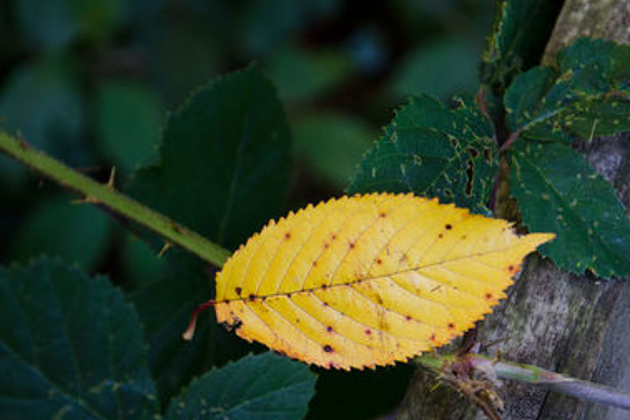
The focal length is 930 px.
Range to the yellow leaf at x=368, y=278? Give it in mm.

Approx. 237mm

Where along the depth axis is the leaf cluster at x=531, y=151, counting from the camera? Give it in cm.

Approx. 25.5cm

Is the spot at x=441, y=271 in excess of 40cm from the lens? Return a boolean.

False

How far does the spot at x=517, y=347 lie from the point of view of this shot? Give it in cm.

Approx. 24.1cm

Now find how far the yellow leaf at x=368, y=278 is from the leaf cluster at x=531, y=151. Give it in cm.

Approx. 5.8cm

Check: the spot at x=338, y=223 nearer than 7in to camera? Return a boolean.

False

